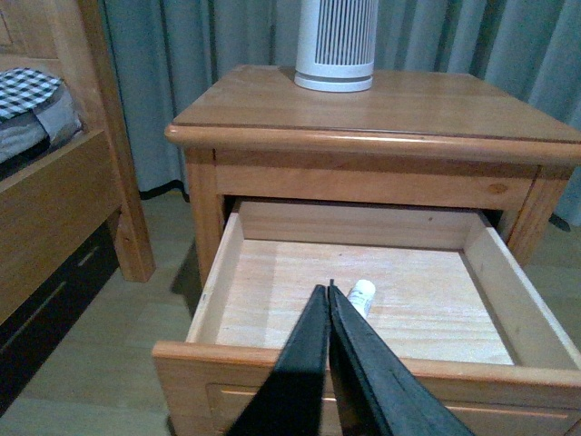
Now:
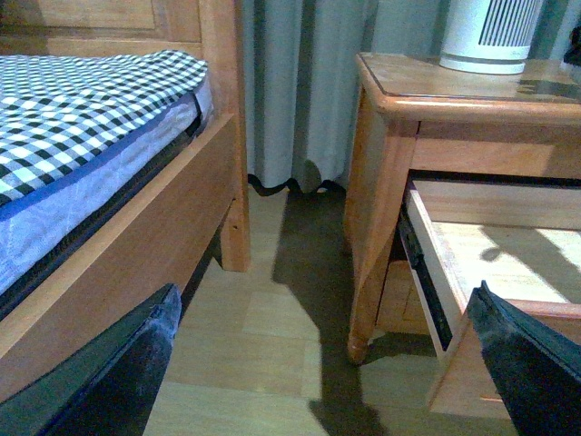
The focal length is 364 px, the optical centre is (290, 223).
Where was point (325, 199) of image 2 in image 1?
hidden
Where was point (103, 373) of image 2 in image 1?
on the gripper
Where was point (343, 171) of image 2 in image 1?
hidden
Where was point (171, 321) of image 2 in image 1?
on the gripper
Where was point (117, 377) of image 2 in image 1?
on the gripper
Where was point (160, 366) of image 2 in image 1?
on the gripper
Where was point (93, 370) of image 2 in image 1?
on the gripper
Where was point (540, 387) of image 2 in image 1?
on the gripper
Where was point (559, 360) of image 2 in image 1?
on the gripper
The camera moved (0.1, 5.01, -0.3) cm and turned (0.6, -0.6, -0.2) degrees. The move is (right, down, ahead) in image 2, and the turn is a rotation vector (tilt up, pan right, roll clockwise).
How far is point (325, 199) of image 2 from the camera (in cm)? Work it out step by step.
In image 1: hidden, so can't triangulate
Depth ≈ 116.3 cm
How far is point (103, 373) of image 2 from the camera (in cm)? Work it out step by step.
In image 1: it moves with the camera, so can't triangulate
Depth ≈ 6.7 cm
